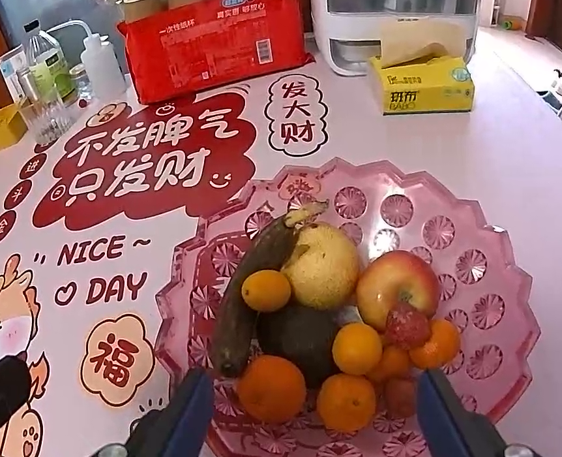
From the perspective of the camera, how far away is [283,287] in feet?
0.919

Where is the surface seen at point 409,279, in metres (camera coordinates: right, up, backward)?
(0.091, -0.036, -0.273)

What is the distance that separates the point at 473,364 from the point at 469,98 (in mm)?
394

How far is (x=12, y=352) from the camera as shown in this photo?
0.348m

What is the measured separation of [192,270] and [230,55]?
0.419 m

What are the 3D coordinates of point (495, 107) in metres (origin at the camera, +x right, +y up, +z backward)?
(0.316, 0.191, -0.520)

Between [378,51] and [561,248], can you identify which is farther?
[378,51]

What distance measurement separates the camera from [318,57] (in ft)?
2.177

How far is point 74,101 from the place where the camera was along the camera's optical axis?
694 millimetres

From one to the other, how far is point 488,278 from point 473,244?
33 millimetres

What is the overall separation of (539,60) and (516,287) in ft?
9.165

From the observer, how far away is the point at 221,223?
33.6cm

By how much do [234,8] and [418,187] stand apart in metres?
0.414

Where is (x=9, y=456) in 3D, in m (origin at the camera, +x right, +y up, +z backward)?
(-0.270, -0.206, -0.271)

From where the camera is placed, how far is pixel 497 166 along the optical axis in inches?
17.14

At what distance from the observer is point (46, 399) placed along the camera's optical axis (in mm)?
310

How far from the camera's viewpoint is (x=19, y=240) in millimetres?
462

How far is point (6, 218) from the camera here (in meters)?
0.501

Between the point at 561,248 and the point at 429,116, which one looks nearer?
the point at 561,248

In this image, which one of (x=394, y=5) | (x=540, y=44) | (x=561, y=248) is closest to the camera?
(x=561, y=248)

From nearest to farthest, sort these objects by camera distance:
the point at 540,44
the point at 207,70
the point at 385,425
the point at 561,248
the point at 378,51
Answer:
1. the point at 385,425
2. the point at 561,248
3. the point at 378,51
4. the point at 207,70
5. the point at 540,44

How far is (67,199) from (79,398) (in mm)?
293

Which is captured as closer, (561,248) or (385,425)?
(385,425)
